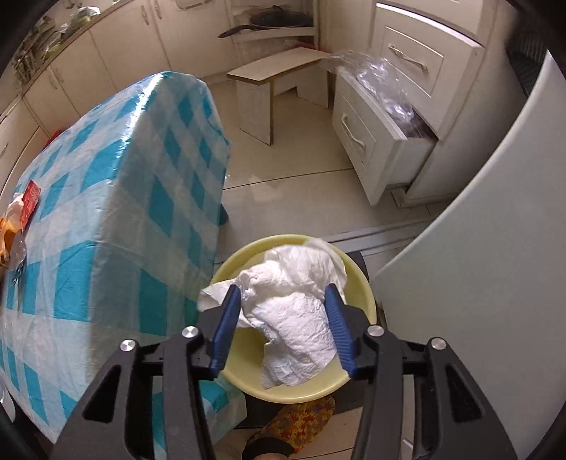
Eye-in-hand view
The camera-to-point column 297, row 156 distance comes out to 0.694 meters.
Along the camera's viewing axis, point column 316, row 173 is 0.660 meters out.
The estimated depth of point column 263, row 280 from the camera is 0.116 meters.
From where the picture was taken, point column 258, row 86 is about 0.545 meters away.
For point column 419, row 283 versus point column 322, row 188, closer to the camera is point column 419, row 283.
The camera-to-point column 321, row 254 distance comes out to 0.137 meters.
